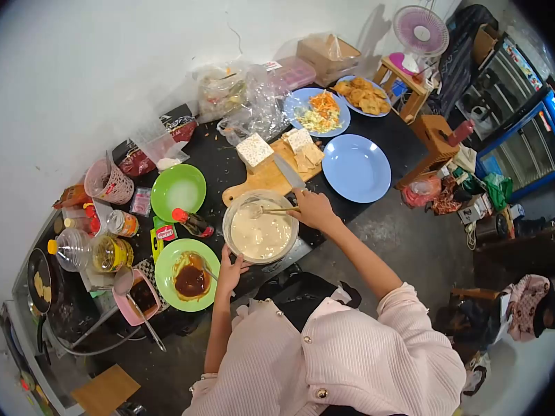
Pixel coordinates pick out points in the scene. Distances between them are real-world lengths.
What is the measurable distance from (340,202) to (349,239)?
0.744 feet

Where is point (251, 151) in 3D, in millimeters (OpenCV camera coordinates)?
(-68, -150, 547)

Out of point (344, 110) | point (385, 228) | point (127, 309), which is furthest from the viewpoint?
point (385, 228)

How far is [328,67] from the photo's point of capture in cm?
63.9

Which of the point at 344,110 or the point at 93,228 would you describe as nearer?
the point at 93,228

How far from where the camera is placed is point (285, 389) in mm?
160

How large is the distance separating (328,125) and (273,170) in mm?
245

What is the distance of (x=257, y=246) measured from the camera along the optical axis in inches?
21.97

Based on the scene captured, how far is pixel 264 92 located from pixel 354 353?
2.136 ft

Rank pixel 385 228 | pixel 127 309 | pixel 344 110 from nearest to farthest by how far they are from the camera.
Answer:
1. pixel 127 309
2. pixel 344 110
3. pixel 385 228

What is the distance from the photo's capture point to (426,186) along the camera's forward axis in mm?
1360

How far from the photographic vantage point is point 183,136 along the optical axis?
23.33 inches

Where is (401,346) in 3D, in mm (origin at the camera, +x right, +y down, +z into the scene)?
(141, 150, 169)

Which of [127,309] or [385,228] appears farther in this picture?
[385,228]

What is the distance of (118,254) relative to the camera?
1.492ft

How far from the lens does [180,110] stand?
23.28 inches

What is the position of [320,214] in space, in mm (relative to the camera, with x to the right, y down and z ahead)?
(89, 14, 438)

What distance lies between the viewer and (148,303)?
1.582 feet

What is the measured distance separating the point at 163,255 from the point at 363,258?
1.636 ft

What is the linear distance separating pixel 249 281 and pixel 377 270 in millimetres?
330

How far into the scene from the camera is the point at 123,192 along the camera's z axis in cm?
54.7

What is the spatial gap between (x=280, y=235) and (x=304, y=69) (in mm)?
654

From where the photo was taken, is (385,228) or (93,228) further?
(385,228)
